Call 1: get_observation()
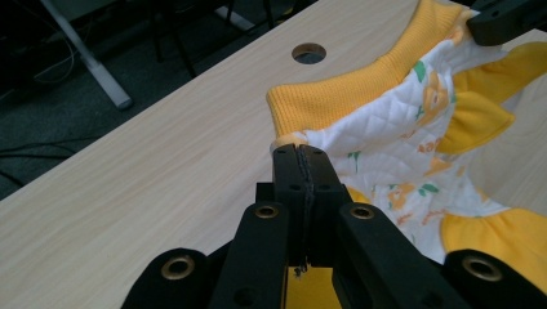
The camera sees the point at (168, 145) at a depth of 0.331m.
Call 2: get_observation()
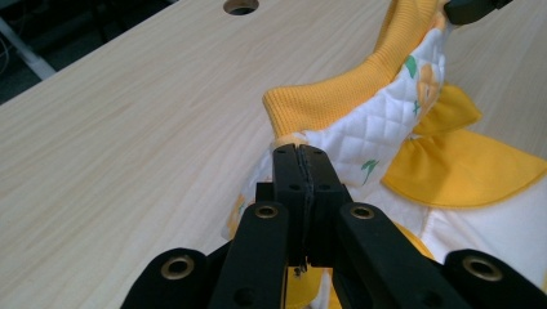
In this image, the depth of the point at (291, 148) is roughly 0.099m.
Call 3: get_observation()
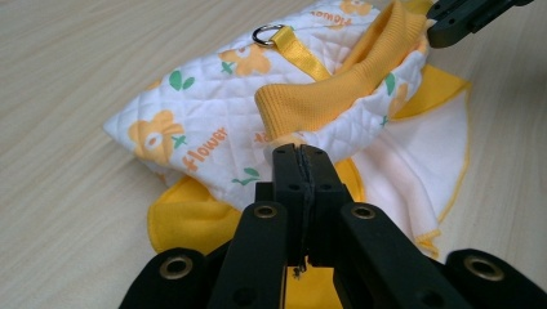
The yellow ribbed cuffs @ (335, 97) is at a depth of 0.119m.
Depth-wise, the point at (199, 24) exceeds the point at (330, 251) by 0.166m.
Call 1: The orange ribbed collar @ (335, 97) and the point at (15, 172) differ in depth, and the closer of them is the orange ribbed collar @ (335, 97).
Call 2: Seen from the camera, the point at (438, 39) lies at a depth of 0.133m.
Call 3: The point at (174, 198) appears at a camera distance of 0.146m.
